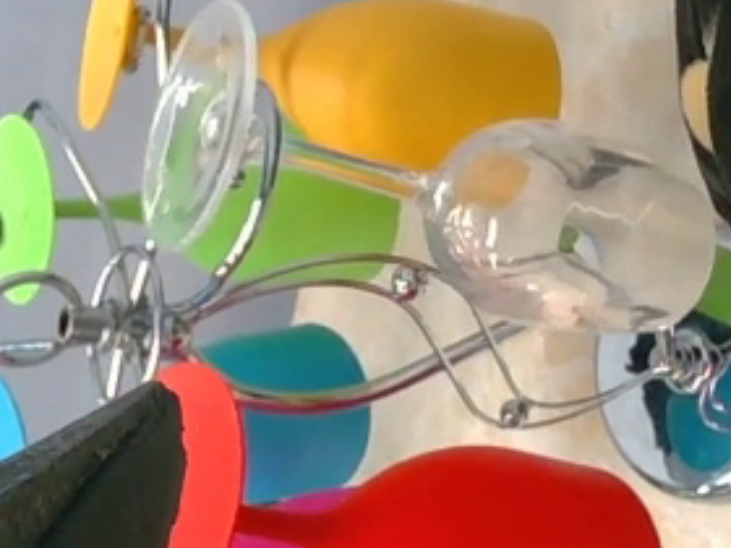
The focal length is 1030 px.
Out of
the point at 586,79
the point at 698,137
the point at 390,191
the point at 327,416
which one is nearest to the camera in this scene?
the point at 390,191

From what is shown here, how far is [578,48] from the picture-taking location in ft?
2.108

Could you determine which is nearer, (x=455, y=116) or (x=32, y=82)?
(x=455, y=116)

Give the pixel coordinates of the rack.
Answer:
(416, 301)

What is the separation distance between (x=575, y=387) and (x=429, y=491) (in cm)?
32.6

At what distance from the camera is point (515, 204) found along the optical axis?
0.316 metres

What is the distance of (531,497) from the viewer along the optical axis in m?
0.317

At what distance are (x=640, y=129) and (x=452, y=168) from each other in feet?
1.002

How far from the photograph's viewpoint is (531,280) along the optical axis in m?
0.321

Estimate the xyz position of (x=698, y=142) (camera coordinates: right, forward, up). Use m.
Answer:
(0.138, 0.411, 0.055)

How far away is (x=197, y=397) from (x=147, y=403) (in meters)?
0.131

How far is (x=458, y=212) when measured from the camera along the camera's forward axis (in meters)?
0.319

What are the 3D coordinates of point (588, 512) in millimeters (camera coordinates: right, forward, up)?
(72, 324, -77)

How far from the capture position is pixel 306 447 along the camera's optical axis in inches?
17.64

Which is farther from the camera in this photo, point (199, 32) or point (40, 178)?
point (40, 178)

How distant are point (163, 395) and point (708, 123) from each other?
0.931 ft

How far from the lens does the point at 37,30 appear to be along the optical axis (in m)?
0.797

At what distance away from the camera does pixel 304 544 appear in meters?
0.297
